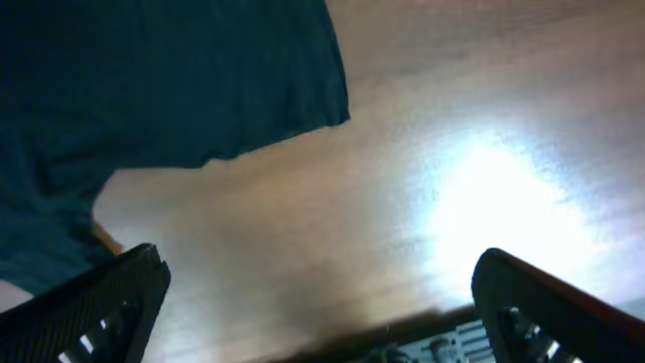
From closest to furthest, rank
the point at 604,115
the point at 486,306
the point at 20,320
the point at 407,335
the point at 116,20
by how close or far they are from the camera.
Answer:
1. the point at 20,320
2. the point at 486,306
3. the point at 116,20
4. the point at 604,115
5. the point at 407,335

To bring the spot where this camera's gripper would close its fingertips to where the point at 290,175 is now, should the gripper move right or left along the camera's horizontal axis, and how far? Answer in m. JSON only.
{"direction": "left", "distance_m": 0.032}

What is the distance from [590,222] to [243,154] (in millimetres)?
424

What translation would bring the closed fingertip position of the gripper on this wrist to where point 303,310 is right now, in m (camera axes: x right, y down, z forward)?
(-0.020, 0.134, 0.329)

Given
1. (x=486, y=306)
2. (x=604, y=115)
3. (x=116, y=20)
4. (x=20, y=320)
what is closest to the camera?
(x=20, y=320)

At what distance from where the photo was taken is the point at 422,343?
0.412m

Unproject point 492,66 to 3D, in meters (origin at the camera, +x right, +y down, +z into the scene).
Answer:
(0.181, -0.120, 0.340)

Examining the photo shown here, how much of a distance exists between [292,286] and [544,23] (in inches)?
15.87

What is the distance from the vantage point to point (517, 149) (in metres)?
0.367

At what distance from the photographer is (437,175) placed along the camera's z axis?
374mm

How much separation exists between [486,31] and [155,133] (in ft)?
1.187

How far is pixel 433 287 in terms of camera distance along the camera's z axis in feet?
1.375

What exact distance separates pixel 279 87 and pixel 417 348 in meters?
0.356

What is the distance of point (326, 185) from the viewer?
37.5 centimetres

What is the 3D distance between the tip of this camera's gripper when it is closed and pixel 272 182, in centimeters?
28.4

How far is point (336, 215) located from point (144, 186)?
8.70 inches

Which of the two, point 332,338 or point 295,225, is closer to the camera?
point 295,225

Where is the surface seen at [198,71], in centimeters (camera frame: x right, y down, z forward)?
(-12.5, -11.2, 33.5)

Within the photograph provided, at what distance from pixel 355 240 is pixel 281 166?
0.413 ft

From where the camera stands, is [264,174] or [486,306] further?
[264,174]

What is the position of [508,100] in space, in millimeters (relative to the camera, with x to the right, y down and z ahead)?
(204, -86, 351)

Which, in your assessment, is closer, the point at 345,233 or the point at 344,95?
the point at 344,95

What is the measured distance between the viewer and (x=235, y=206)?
0.379 m

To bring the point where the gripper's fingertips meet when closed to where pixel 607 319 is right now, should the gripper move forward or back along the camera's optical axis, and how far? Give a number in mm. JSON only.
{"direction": "back", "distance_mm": 38}

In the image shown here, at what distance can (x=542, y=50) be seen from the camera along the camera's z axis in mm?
337

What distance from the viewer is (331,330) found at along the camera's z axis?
0.435 m

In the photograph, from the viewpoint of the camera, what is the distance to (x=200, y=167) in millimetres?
365
